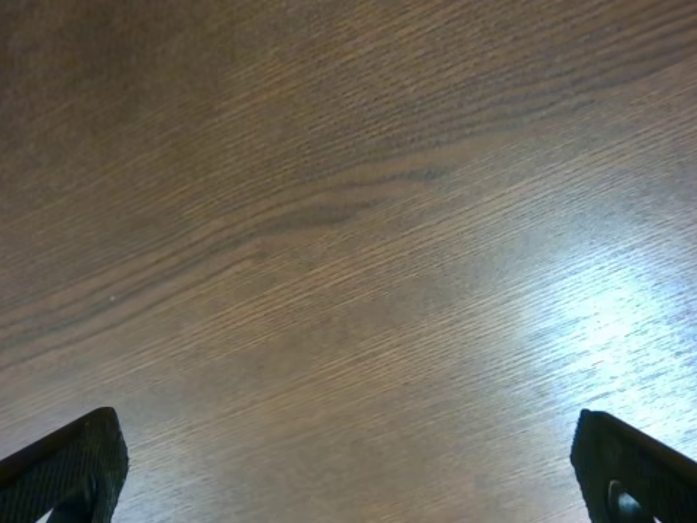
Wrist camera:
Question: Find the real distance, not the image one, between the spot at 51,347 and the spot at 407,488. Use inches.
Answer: 8.5 in

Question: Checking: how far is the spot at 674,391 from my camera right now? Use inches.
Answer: 10.2 in

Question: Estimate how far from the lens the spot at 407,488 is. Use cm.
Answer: 27.7 cm

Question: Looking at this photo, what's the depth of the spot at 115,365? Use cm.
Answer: 25.6 cm

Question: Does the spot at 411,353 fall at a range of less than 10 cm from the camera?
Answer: Nope

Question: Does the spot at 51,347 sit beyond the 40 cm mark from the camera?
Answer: Nope

